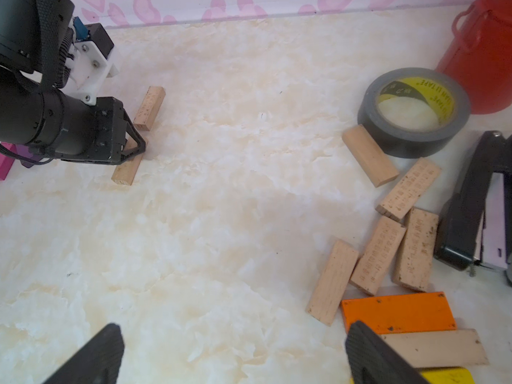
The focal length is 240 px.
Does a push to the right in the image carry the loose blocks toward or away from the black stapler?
toward
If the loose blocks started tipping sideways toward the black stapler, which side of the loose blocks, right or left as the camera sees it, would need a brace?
right
